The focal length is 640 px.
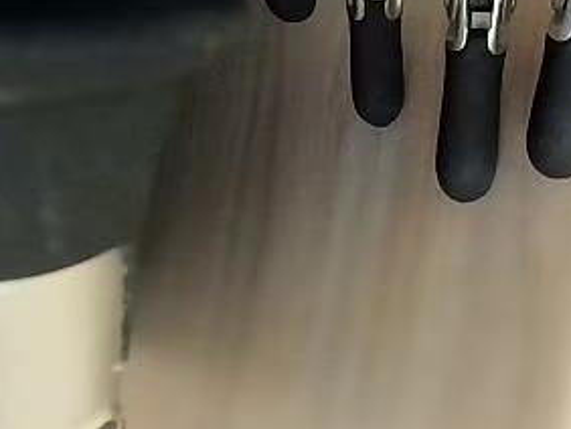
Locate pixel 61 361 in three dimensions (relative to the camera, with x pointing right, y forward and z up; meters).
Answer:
(-0.025, 0.076, -0.016)

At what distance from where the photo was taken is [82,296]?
0.07 m

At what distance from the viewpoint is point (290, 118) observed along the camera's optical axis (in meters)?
0.19

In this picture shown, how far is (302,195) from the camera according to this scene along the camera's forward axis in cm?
18.7

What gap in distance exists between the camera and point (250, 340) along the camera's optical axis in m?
0.19

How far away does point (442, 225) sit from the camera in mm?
156

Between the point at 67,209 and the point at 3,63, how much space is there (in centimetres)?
1.6

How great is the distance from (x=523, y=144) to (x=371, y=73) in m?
0.04

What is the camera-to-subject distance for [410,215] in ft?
0.53

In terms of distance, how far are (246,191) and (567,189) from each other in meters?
0.10

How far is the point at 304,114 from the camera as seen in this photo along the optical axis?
18.9 centimetres

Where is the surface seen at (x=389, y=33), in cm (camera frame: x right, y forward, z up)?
(2.5, 15.0, 4.4)

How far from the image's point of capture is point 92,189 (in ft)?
0.20

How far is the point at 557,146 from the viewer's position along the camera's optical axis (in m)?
0.13

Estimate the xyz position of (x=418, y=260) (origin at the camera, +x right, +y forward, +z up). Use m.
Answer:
(0.034, 0.160, -0.011)

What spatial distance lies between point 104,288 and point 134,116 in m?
0.02

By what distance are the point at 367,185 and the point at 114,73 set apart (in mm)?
123

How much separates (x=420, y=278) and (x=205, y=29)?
11.2cm
